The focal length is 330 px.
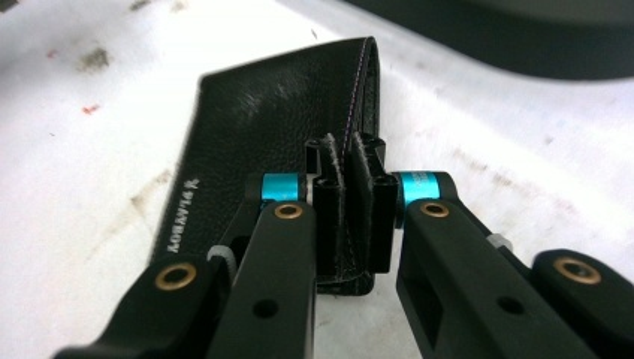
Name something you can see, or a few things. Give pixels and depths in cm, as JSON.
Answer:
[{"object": "black leather wallet", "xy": [262, 142], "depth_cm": 13.4}]

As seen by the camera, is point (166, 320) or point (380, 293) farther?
point (380, 293)

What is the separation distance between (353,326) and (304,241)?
62 mm

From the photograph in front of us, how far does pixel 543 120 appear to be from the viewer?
0.139 metres

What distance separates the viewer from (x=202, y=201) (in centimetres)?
12.8

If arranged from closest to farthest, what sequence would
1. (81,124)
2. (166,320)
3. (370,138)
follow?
(166,320) → (370,138) → (81,124)

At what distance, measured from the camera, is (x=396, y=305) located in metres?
0.113

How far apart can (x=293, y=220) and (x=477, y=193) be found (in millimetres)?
88

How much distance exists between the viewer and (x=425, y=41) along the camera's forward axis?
0.581ft

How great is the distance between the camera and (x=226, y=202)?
12.2 centimetres

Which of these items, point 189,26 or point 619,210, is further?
point 189,26

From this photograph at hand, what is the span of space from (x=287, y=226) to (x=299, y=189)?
0.066 feet

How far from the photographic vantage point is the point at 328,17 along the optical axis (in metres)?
0.207

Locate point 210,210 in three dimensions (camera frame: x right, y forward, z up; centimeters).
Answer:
(-4.0, 12.3, -1.2)

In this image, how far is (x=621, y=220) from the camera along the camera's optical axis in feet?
0.371

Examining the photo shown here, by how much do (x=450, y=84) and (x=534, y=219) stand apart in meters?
0.074

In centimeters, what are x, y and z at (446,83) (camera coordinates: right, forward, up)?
(6.4, 16.0, 4.7)

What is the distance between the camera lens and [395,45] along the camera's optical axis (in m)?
0.181
